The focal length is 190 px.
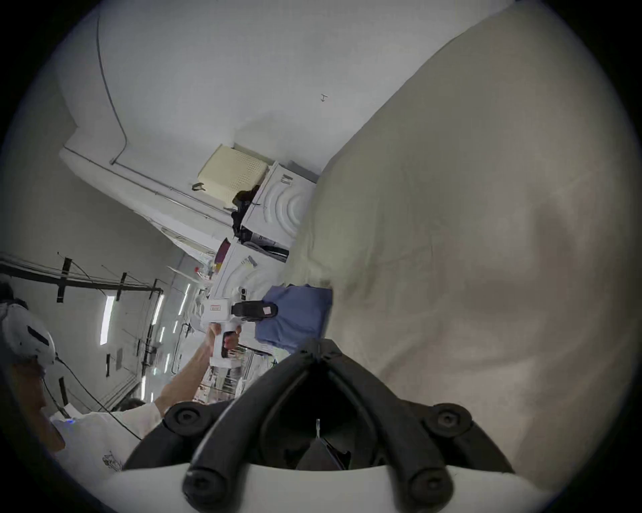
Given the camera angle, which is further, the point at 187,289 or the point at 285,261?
the point at 187,289

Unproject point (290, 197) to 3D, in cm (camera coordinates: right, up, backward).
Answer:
(-21.7, 41.2, -127.5)

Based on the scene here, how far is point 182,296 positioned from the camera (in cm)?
454.5

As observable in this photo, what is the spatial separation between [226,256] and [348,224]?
84.6 centimetres

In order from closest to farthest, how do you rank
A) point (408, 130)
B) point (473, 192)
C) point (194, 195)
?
point (473, 192)
point (408, 130)
point (194, 195)

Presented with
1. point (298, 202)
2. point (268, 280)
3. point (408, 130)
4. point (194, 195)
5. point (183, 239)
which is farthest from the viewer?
point (183, 239)

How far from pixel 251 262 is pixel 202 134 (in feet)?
4.304

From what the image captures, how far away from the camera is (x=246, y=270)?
106.9 centimetres

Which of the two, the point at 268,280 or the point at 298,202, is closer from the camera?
the point at 268,280

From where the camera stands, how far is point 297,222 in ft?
4.128

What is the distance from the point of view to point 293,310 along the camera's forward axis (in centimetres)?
44.8

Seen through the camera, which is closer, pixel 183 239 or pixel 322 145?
pixel 322 145

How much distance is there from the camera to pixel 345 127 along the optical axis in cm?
97.5

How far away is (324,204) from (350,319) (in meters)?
0.590

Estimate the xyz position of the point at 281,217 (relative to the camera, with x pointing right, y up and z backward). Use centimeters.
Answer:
(-26.3, 26.2, -122.1)

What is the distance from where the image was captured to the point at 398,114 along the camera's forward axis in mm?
472

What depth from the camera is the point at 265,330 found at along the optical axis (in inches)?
17.69

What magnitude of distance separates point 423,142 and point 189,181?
7.750 feet

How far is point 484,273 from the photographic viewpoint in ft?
0.447

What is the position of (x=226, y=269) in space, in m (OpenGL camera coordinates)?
(-0.553, -0.071, -1.023)

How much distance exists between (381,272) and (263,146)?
57.38 inches

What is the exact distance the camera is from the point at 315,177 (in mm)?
1506

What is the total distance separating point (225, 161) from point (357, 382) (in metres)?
1.597
